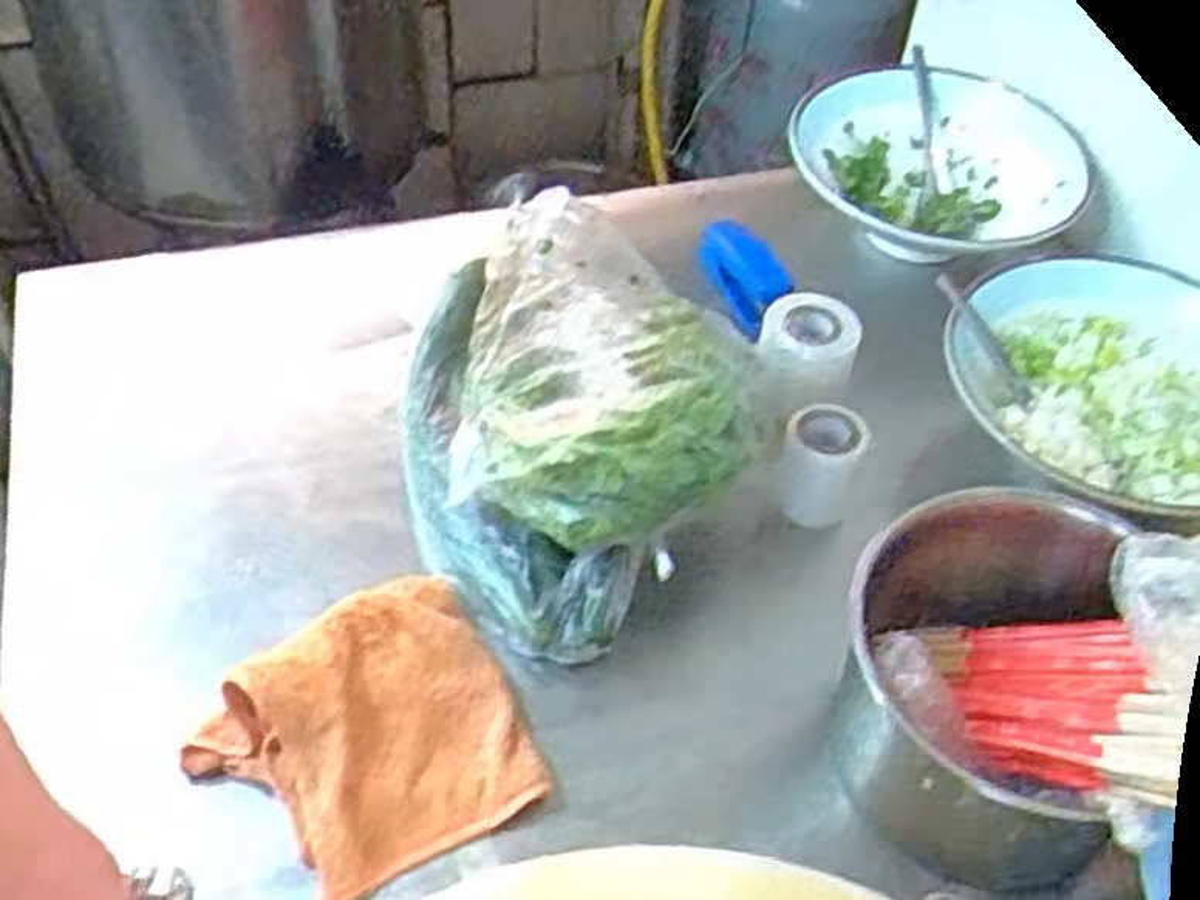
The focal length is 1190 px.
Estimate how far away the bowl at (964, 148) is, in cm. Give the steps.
Endpoints: (792, 160), (1096, 162)
Actual size ≈ 24.6 cm
Size in the image = √((1096 - 792)² + (162 - 160)²) = 304 px
Distance = focal length · actual size / size in the image = 1190 · 24.6 / 304 = 96.3 cm
